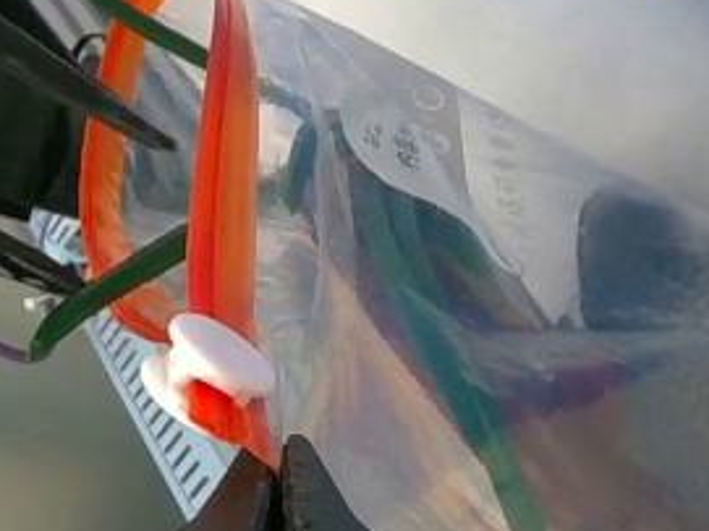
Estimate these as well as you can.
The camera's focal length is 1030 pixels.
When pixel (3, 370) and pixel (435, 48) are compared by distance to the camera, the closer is pixel (435, 48).
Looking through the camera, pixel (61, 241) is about sixty-four centimetres away.
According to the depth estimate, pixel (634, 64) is forty-three centimetres from the camera.
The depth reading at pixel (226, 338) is fourteen centimetres.
